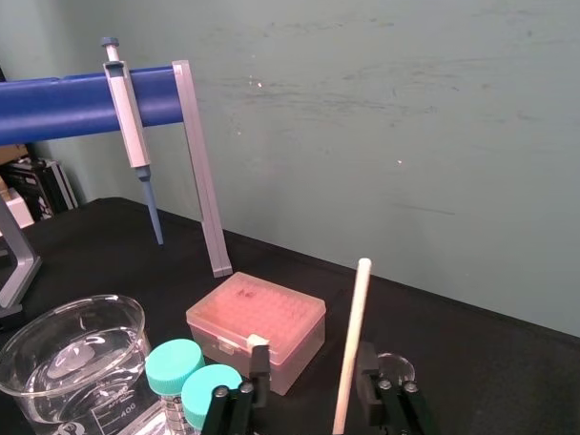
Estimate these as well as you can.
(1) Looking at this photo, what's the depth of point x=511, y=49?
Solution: Approx. 54.1cm
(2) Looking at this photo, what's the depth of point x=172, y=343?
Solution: Approx. 23.8cm
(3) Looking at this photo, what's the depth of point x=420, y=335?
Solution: Approx. 39.4cm
